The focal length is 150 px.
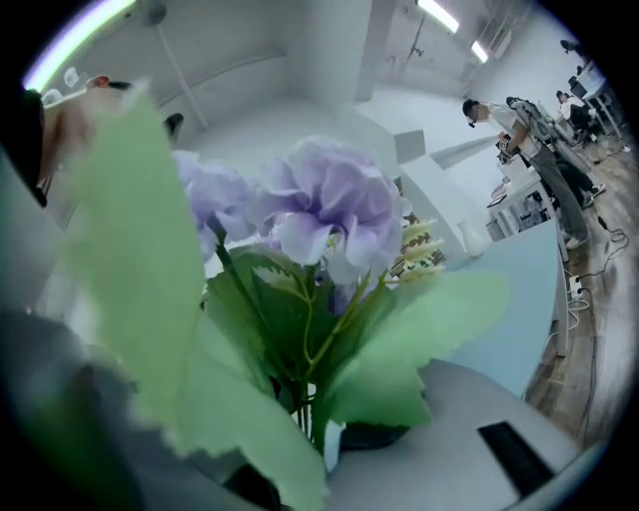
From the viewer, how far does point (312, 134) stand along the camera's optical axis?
103.5cm

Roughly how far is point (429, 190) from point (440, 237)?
14.01 inches

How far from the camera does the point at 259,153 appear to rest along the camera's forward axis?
3.173 ft

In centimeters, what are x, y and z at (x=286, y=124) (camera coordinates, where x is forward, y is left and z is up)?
(106.1, 28.7, 123.4)

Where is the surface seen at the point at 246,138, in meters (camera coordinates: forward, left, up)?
(1.008, 0.616, 1.061)

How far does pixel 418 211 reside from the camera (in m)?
1.011

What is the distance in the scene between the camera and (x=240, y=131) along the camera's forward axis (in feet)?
3.383

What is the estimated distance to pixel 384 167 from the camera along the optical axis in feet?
3.359

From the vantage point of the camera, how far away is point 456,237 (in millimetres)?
823

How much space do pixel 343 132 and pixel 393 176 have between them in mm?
587

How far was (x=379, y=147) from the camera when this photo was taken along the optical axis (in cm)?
93.5

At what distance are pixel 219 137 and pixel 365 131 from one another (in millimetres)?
1297

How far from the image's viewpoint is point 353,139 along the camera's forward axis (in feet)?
3.427

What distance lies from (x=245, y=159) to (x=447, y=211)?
1530mm

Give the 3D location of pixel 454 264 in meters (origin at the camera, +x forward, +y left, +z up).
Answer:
(0.711, -0.801, -0.017)

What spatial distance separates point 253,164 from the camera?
37.01 inches
